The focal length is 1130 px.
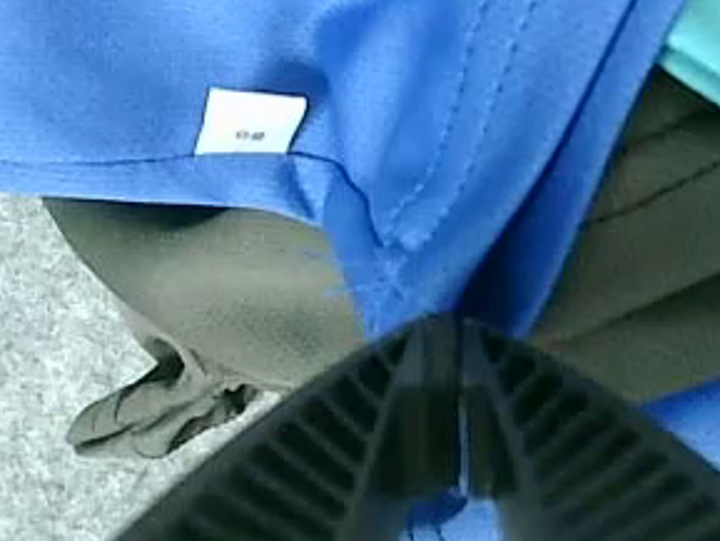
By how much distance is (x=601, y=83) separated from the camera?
12.7 cm

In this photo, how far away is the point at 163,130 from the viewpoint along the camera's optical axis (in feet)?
0.521

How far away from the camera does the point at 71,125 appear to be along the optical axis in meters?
0.158

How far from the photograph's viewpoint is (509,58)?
13.1 centimetres

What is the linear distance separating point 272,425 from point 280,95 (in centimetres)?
6.1

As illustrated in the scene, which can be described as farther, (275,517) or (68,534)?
(68,534)

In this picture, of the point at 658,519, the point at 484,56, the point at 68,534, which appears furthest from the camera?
the point at 68,534

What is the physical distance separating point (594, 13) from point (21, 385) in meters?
0.172

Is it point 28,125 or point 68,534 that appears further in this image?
point 68,534

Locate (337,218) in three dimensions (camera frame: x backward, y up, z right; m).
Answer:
(-0.155, 0.007, -0.003)

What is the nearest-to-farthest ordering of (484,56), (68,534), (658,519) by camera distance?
(658,519) < (484,56) < (68,534)

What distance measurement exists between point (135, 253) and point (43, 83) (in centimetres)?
3.1

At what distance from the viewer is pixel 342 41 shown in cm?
15.0

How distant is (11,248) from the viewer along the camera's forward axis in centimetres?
24.6

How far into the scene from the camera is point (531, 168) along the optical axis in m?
0.130

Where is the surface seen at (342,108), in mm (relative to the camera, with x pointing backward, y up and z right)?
(-151, 22, -2)

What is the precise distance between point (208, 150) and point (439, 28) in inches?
1.54

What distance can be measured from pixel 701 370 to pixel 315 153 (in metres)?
0.060

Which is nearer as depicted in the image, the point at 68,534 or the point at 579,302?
the point at 579,302

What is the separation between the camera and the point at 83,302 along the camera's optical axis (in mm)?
248

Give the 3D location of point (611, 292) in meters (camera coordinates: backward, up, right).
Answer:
(-0.139, -0.003, 0.031)

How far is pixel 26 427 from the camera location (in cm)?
25.9

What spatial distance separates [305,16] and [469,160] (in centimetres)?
3.4
